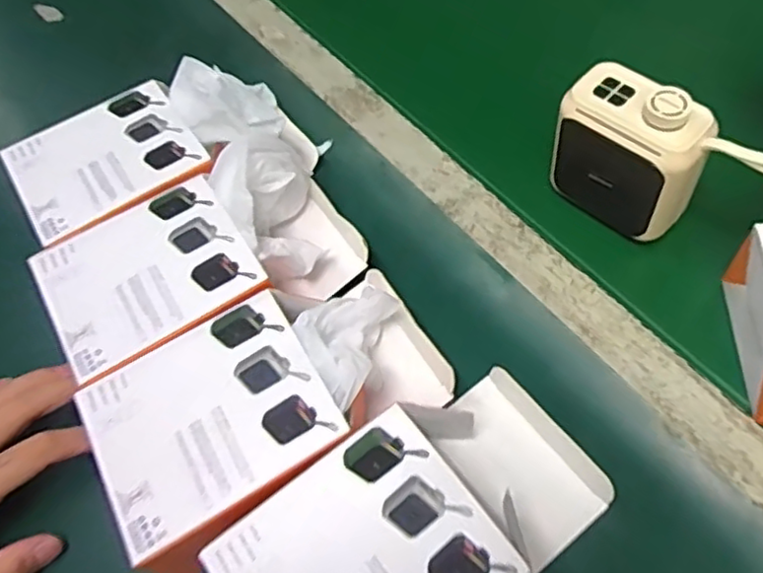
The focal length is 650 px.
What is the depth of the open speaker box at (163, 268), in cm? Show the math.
Edge pixels: (53, 328), (241, 233)
Real span ≈ 12.7 cm
Apparent span = sqrt((241 - 53)^2 + (328 - 233)^2) = 211 px
Depth = focal length * real span / apparent span = 650 * 12.7 / 211 = 39.1 cm
